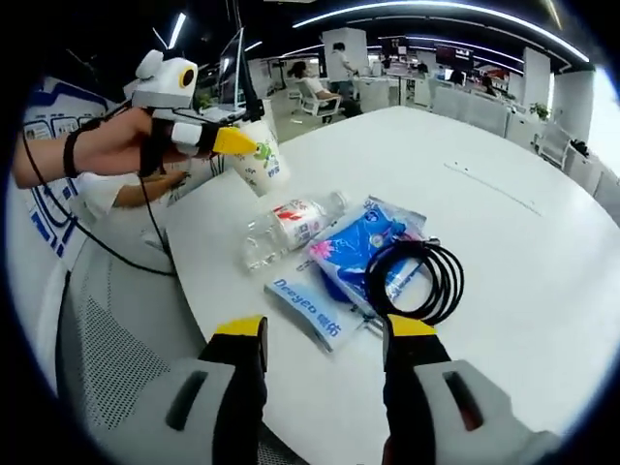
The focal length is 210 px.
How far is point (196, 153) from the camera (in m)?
0.190
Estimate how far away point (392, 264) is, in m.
0.221
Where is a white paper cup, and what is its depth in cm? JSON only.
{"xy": [263, 169], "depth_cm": 21.9}
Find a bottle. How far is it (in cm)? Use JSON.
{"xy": [283, 230], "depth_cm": 24.8}
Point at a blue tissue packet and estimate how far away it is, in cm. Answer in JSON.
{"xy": [343, 249], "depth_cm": 25.0}
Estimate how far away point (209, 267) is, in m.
0.278
